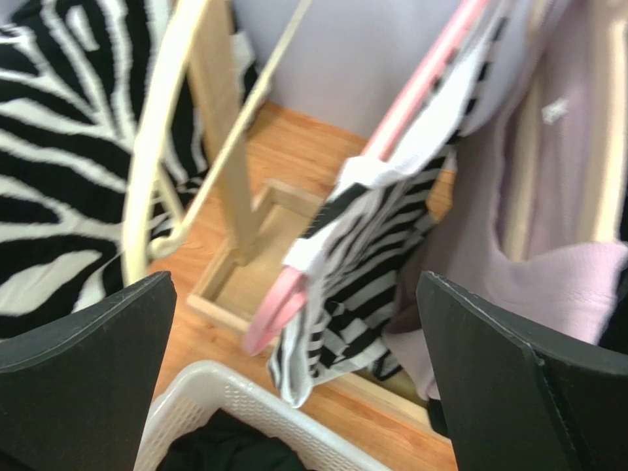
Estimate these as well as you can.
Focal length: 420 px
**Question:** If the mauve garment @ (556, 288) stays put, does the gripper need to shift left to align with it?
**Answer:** No.

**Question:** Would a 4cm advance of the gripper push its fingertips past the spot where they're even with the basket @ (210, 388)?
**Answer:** No.

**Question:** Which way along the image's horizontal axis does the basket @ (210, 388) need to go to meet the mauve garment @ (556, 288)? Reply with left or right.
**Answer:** Right.

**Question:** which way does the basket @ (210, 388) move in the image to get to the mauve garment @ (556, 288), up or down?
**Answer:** Up.

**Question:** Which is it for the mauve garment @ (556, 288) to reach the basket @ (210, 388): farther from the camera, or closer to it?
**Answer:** Farther.

